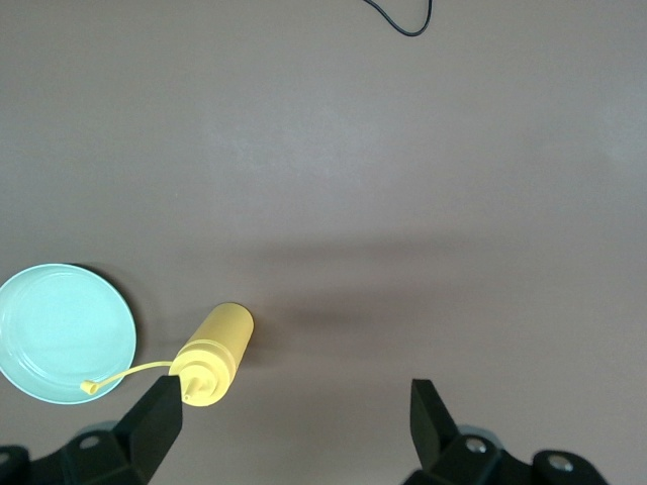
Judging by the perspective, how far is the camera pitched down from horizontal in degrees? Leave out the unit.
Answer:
82
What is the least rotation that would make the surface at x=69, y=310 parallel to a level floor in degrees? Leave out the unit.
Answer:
2
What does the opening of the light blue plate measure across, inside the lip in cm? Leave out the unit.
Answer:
19
